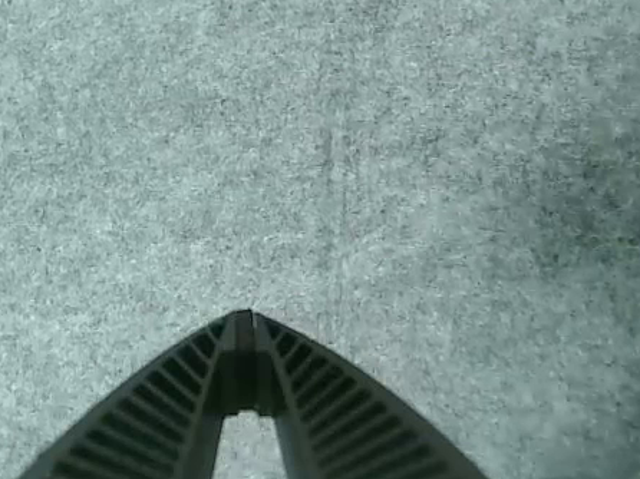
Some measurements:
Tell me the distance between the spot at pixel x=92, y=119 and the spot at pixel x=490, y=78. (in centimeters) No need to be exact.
roughly 16 cm

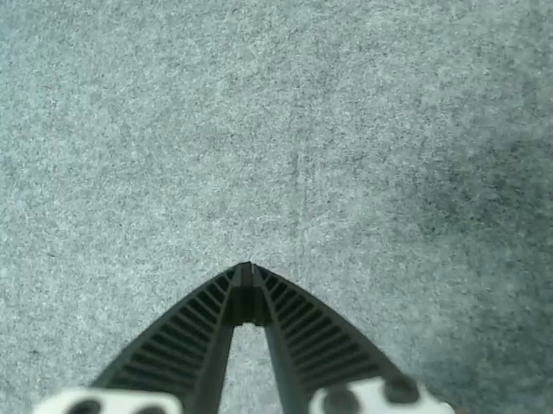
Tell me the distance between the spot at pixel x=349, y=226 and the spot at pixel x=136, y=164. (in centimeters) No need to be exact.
roughly 16 cm

